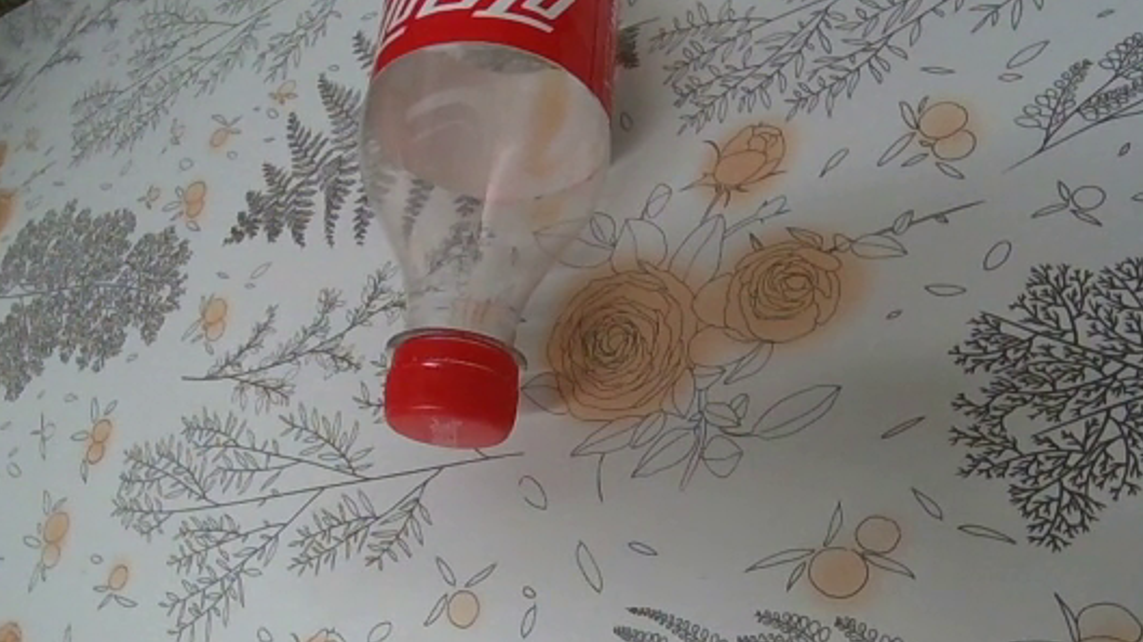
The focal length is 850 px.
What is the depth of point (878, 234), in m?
0.191
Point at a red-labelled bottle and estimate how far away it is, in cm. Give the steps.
Location: (489, 94)
Endpoints: (363, 173), (600, 186)
Apparent size = √((600 - 363)² + (186 - 173)²) = 237 px
Actual size ≈ 5.9 cm
Depth = focal length × actual size / apparent size = 850 × 5.9 / 237 = 21.2 cm
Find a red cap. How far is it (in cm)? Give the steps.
Location: (452, 396)
Endpoints: (385, 390), (517, 390)
Apparent size = 517 - 385 = 132 px
Actual size ≈ 2.9 cm
Depth = focal length × actual size / apparent size = 850 × 2.9 / 132 = 18.7 cm
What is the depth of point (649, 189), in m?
0.224
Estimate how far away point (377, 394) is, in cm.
24.6
